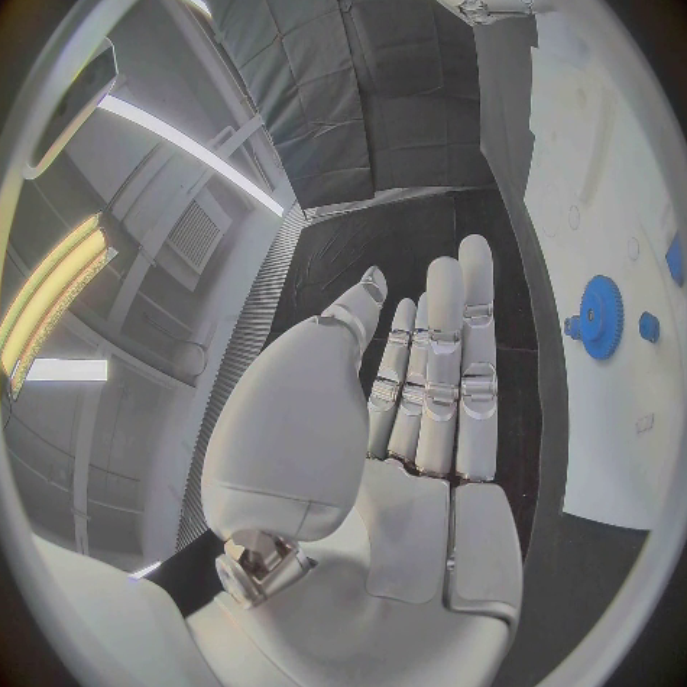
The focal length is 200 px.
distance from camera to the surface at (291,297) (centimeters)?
116.0cm
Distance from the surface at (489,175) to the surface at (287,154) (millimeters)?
1306mm
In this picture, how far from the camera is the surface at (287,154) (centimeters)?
104.4cm
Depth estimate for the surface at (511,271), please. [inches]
27.1in
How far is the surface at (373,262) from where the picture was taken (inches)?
38.4in
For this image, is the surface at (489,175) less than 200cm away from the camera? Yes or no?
yes
